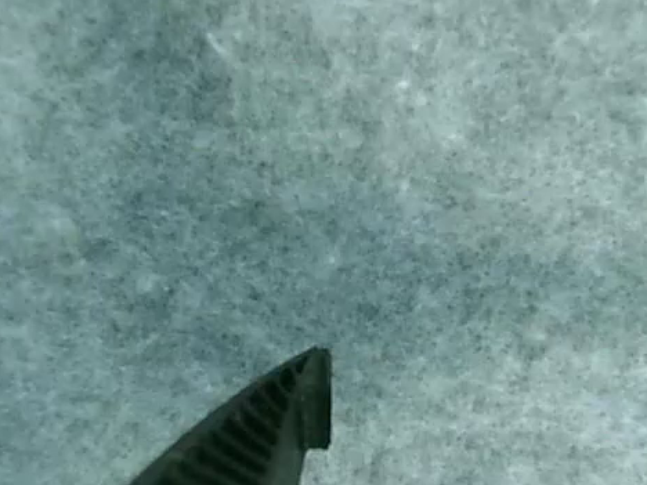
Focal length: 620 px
How far back from the lens is the spot at (242, 303)? (Unit: mm) A rough figure will do.

143 millimeters

the depth at the spot at (592, 60)? (Unit: mm) A rough figure will do.

139 millimeters

Please tell me the depth of the spot at (187, 163) as seen from the camera. (Unit: mm) A rough figure will do.

145 millimeters

Camera distance of the spot at (314, 122)? (Unit: mm) A rough figure will do.

143 millimeters

Measure the spot at (314, 122) to the spot at (443, 122), straight line. (Unit: mm) A rough figure will do.

29 millimeters

Based on this photo, what's the distance between the spot at (260, 318) and the spot at (592, 60)? (Unit: mm) A rough figure will do.

96 millimeters

Find the distance between the spot at (260, 318) and the camera. (Unit: mm) A rough figure will do.

142 millimeters

